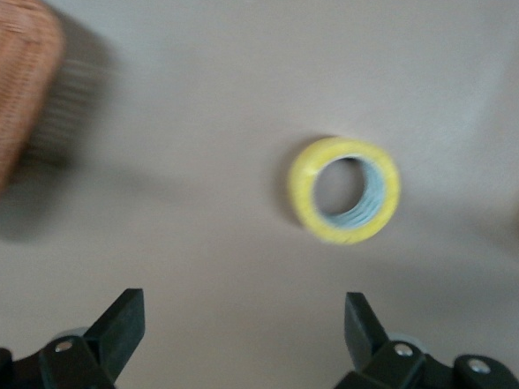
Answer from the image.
Along the tool's pointing axis, how far past the tip is the wicker basket near (12, 71)?
~18.5 centimeters
Work out how the tool tip must move in its own frame to touch the tape near (344, 190).
10.1 centimeters to the right, 3.0 centimeters up, 24.1 centimeters forward
Operator question: how far should I jog the arm left/right and up/down to center on the wicker basket near (12, 71)?
24.1 centimeters to the left, 15.5 centimeters up
